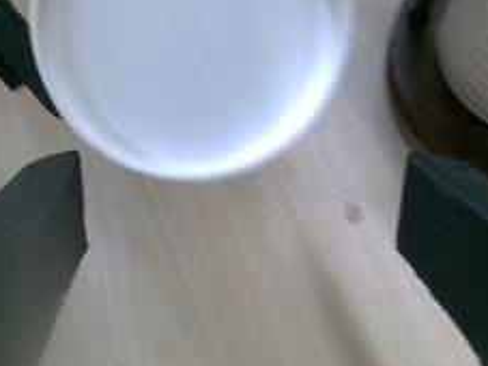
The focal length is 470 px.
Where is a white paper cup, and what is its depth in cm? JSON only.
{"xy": [190, 7], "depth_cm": 7.7}
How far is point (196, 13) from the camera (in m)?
0.078
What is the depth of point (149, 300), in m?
0.170
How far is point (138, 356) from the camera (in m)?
0.164
